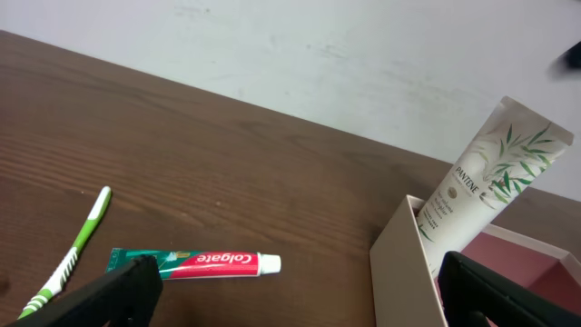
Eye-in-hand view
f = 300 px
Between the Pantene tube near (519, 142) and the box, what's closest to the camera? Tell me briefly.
The Pantene tube is nearer the lens.
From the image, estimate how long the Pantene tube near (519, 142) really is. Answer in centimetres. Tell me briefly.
around 13.3 cm
